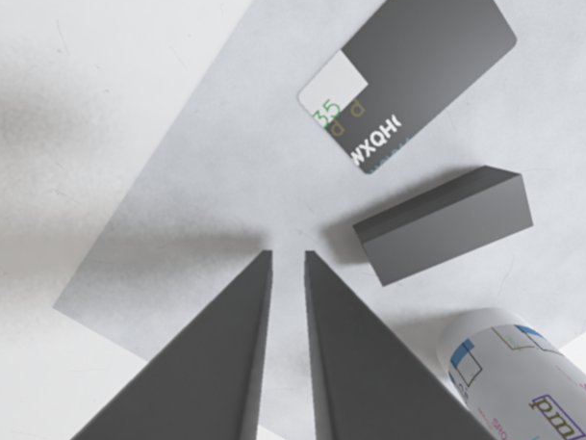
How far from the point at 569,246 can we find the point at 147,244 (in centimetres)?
24.1

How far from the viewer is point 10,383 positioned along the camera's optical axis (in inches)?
7.73

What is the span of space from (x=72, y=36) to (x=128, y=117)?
0.128 ft

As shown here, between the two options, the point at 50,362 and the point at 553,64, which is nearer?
the point at 553,64

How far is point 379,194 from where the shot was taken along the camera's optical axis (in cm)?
14.7

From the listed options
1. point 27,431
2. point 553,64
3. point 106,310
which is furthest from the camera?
point 27,431

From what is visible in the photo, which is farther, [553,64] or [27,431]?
[27,431]

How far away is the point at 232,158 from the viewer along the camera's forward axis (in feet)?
0.460

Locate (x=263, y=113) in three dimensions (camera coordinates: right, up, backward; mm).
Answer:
(-15, 52, -133)

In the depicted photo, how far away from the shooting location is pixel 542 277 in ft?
0.544

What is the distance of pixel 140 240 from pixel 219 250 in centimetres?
4.5

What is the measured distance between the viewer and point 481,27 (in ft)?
0.394

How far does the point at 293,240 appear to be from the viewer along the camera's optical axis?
0.514 feet

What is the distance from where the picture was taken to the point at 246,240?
0.156 meters

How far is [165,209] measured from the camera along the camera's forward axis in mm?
150

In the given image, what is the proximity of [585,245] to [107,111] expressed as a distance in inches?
10.53

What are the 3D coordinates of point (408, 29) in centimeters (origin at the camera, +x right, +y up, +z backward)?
(5.0, 8.3, -12.0)
